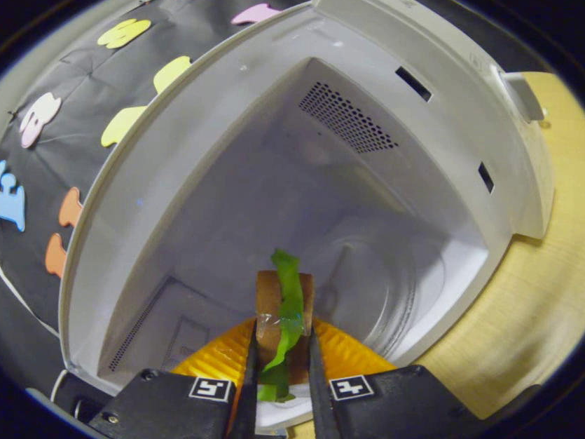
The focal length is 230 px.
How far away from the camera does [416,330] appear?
13.7 cm

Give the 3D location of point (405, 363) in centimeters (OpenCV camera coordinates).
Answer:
(10.4, 14.1, 14.0)

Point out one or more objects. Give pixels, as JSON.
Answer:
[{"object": "glass turntable", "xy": [377, 282]}]

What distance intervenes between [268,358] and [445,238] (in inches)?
6.67

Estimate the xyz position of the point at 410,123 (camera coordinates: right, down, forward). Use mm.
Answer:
(57, -52, 86)

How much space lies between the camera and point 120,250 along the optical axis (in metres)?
0.06

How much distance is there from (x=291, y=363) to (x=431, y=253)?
5.85 inches

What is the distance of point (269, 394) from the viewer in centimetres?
8.3

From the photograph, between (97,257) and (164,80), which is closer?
(97,257)

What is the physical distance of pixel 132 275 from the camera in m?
0.06

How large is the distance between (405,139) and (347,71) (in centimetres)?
4.7

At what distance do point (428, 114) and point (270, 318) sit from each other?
0.14m

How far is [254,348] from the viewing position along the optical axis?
0.10m

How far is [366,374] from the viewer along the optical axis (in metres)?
0.06

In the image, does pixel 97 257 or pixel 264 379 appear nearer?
pixel 97 257

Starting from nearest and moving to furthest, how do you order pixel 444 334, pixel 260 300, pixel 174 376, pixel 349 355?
pixel 174 376, pixel 349 355, pixel 260 300, pixel 444 334

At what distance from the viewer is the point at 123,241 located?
0.199 feet

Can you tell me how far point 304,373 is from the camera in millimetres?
94
